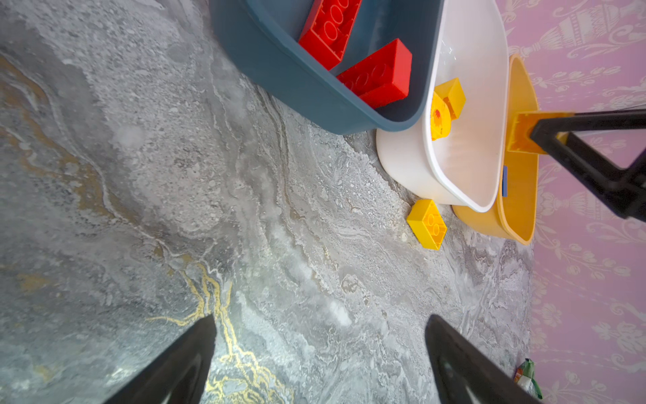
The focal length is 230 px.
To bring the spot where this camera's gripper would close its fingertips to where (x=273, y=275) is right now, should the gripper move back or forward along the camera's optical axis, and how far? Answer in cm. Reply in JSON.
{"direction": "forward", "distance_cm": 7.6}

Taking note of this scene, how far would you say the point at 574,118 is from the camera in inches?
6.52

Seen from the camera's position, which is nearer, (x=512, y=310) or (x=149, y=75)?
(x=149, y=75)

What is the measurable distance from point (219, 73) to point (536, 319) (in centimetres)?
86.7

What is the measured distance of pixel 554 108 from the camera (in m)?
0.605

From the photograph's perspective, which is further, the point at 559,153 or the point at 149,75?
the point at 559,153

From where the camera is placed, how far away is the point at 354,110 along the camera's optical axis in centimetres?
13.7

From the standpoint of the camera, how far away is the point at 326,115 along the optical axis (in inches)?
6.38

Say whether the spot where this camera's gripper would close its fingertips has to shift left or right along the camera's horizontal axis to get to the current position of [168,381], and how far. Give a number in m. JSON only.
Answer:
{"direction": "left", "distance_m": 0.044}

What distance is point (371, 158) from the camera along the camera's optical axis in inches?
9.28

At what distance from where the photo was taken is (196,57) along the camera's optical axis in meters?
0.143

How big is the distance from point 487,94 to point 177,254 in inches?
15.24

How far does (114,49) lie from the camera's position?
121 mm

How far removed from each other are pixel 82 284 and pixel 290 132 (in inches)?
5.78

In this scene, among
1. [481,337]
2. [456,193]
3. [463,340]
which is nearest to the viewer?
[463,340]

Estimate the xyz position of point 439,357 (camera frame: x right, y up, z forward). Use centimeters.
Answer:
(4.4, -5.5, 8.4)

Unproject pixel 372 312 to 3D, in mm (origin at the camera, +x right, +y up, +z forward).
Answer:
(53, -109, 231)

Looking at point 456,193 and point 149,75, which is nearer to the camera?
point 149,75

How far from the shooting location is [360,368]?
8.67 inches

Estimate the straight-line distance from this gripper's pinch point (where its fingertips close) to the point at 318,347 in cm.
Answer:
11.9

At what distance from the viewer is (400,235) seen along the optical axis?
0.860 ft

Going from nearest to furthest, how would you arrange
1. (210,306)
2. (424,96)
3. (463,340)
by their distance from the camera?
(463,340)
(210,306)
(424,96)

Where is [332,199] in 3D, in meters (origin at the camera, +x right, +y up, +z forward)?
(0.011, -0.001, 0.205)

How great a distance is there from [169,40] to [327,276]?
19.1 cm

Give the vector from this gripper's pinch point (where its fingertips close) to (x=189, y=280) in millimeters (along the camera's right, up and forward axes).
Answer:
(-79, 4, 44)

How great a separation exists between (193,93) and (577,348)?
88.8cm

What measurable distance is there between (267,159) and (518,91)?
44.5cm
